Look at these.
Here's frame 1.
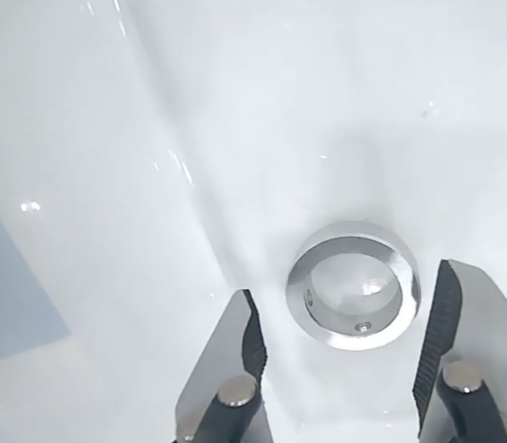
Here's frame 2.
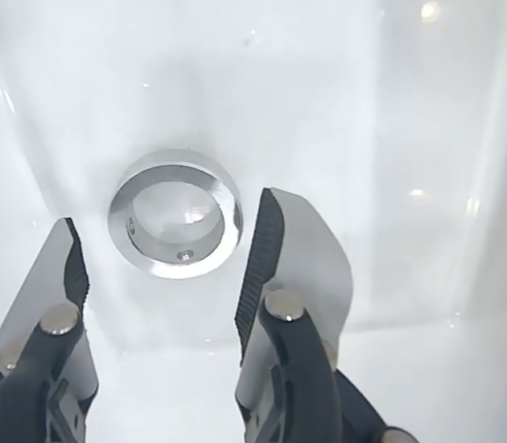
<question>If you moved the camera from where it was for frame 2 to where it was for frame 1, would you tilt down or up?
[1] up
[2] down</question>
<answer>[1]</answer>
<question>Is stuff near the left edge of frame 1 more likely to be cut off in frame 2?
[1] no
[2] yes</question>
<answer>[2]</answer>
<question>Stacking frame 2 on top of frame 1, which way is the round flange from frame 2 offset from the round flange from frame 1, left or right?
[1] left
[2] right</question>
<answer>[1]</answer>
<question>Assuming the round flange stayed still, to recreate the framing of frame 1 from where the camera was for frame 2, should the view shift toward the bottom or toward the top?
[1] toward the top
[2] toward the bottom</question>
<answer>[1]</answer>
